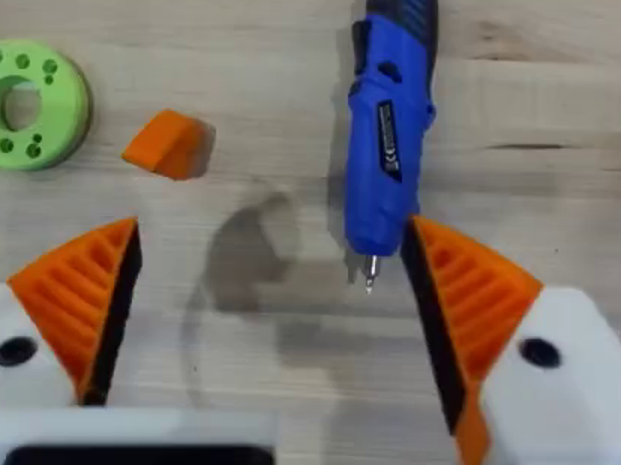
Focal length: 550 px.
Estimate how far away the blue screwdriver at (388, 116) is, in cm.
34.9
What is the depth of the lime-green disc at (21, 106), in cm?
37.2
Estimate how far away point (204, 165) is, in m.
0.382
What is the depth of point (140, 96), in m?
0.385
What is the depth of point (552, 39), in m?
0.375
